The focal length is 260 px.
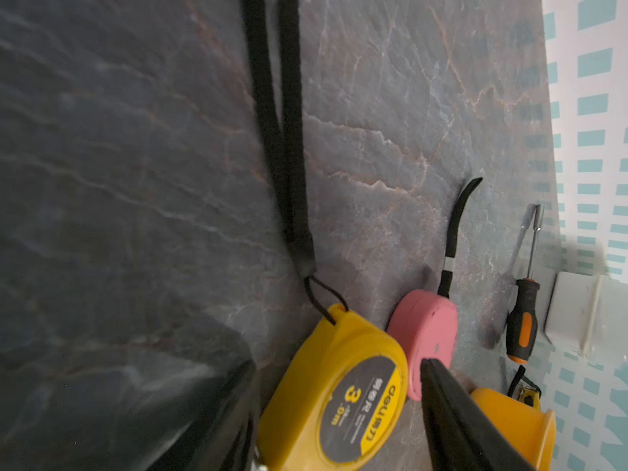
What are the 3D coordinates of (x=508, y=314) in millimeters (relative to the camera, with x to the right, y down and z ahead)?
(257, 98, 328)

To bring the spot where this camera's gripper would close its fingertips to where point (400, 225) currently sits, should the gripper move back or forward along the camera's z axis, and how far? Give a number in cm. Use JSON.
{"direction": "forward", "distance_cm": 5.0}

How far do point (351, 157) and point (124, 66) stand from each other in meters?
0.08

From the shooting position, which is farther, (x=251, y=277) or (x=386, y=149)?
(x=386, y=149)

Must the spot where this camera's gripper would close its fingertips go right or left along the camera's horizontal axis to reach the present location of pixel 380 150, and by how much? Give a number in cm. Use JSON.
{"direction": "right", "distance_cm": 2.4}

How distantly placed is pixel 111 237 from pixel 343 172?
0.08 metres

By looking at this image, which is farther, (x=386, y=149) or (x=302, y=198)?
(x=386, y=149)

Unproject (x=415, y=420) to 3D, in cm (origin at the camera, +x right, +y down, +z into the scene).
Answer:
(7.7, 13.0, 19.5)

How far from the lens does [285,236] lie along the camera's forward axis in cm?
10.0

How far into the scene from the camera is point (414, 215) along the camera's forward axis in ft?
0.51

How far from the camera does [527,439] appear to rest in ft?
0.67

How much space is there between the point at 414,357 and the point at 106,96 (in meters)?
0.15

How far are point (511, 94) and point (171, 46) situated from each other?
280mm

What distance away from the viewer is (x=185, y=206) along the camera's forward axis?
0.262ft

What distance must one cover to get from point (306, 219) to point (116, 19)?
0.07m

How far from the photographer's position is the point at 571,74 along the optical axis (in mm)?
303

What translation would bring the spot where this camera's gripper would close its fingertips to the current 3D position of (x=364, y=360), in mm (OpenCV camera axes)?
(11, -3, 5)

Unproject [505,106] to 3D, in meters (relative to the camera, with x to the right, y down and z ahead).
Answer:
(0.173, -0.109, 0.220)

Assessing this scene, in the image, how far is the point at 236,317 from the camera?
0.311 ft

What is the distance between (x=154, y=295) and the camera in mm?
79

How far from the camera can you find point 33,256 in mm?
64

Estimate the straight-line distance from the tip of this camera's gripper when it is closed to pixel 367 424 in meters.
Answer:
0.03

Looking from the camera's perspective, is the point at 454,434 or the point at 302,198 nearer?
the point at 454,434

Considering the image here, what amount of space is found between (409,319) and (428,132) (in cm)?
10.3

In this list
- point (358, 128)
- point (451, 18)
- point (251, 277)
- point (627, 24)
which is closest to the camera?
point (251, 277)

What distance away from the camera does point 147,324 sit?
79mm

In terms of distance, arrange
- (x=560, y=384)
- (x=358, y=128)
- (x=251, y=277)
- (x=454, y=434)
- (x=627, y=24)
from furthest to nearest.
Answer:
(x=560, y=384) → (x=627, y=24) → (x=358, y=128) → (x=251, y=277) → (x=454, y=434)
